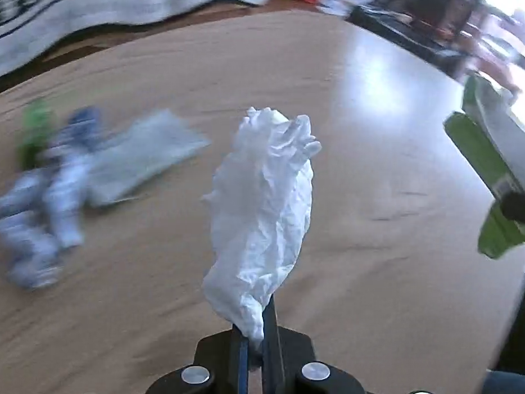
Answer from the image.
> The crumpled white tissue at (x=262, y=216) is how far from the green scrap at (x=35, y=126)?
247 millimetres
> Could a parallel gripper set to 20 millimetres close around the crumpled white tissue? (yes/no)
No
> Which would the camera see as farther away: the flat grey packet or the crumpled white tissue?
The flat grey packet
